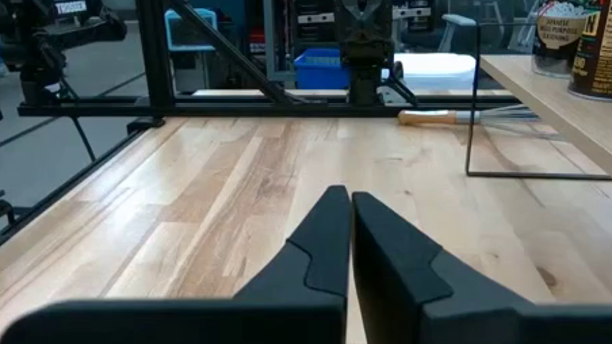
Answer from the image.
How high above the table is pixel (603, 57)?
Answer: 180 mm
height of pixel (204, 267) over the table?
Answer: 0 mm
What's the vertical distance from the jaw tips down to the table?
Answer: 190 mm
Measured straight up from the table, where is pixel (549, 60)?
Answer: 162 mm
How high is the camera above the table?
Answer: 247 mm
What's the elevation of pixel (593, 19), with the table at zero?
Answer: 205 mm
